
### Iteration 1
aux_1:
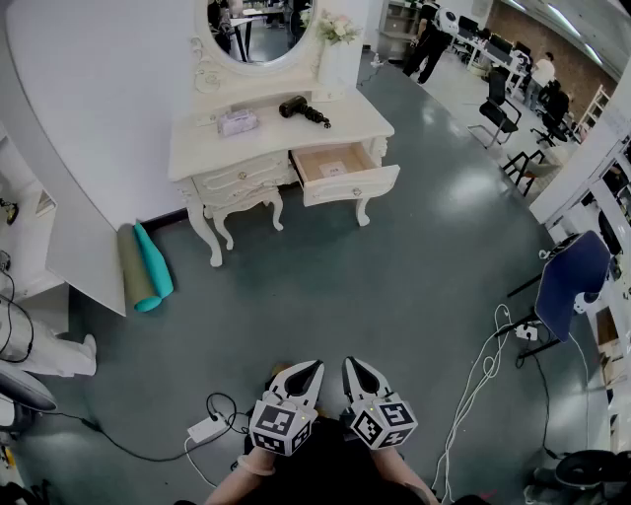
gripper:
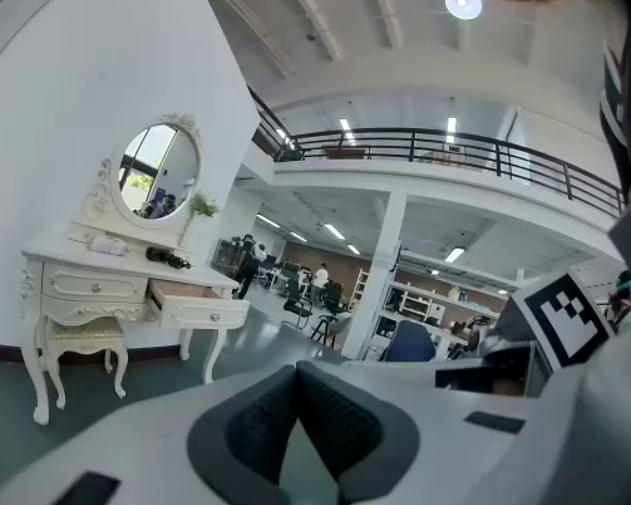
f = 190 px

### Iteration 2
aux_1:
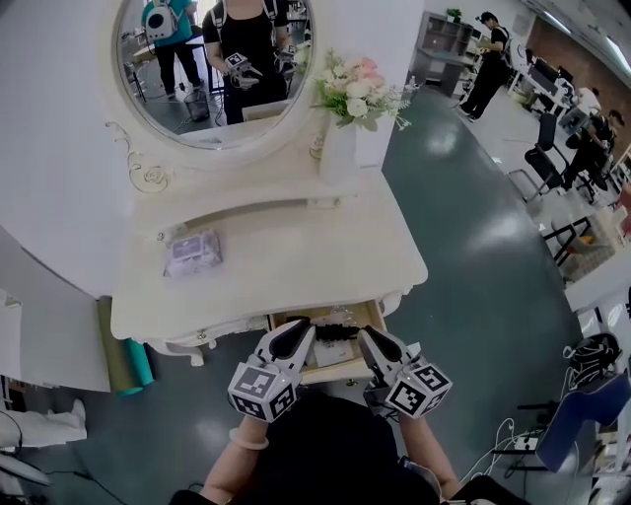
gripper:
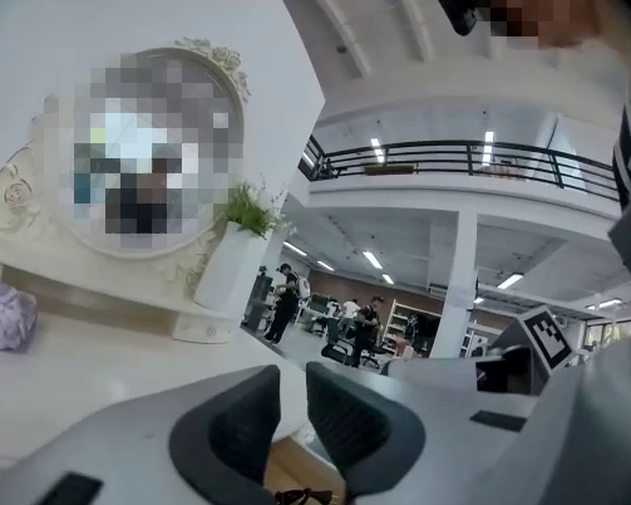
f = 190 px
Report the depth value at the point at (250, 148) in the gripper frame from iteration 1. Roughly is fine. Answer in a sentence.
Looking through the camera, the point at (250, 148) in the gripper frame from iteration 1 is about 10 feet away.
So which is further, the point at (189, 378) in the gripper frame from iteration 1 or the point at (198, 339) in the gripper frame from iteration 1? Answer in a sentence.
In terms of distance to the camera, between the point at (189, 378) in the gripper frame from iteration 1 and the point at (198, 339) in the gripper frame from iteration 1 the larger belongs to the point at (198, 339) in the gripper frame from iteration 1.
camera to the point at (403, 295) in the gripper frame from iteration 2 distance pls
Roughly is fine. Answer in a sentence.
The camera is separated from the point at (403, 295) in the gripper frame from iteration 2 by 16 feet.
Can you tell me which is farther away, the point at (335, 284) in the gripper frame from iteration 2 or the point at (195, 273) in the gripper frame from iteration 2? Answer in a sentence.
Out of the point at (335, 284) in the gripper frame from iteration 2 and the point at (195, 273) in the gripper frame from iteration 2, the one further from the camera is the point at (335, 284) in the gripper frame from iteration 2.
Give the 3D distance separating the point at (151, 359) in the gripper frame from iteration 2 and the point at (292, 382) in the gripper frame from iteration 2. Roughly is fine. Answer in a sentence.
The straight-line distance between the point at (151, 359) in the gripper frame from iteration 2 and the point at (292, 382) in the gripper frame from iteration 2 is 1 foot.
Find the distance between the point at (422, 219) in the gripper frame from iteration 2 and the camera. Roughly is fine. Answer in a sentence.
From the lens, the point at (422, 219) in the gripper frame from iteration 2 is about 9 feet away.
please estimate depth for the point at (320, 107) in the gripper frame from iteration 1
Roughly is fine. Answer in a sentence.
Looking through the camera, the point at (320, 107) in the gripper frame from iteration 1 is about 16 feet away.
